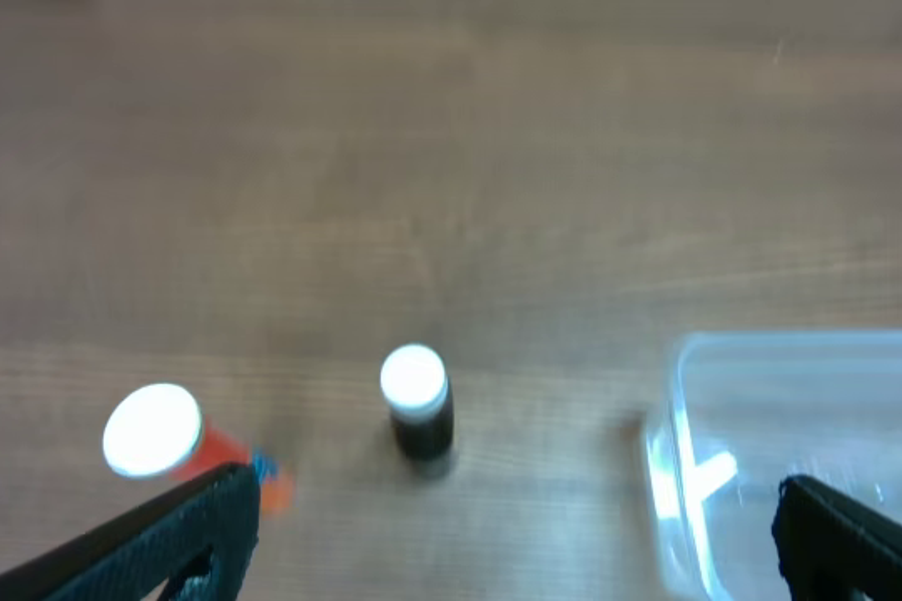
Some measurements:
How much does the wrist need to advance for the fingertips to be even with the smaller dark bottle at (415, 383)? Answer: About 13.3 cm.
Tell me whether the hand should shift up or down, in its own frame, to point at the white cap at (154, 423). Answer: Down.
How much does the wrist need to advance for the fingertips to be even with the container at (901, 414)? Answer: About 22.2 cm.
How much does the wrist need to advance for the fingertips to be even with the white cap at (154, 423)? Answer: About 9.5 cm.
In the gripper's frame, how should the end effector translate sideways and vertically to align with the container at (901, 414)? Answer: 26.1 cm to the right, 15.6 cm down.
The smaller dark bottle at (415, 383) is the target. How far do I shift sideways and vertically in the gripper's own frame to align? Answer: 4.5 cm to the left, 6.8 cm down.
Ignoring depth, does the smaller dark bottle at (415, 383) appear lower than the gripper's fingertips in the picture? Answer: No.
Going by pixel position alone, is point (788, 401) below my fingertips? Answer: No.
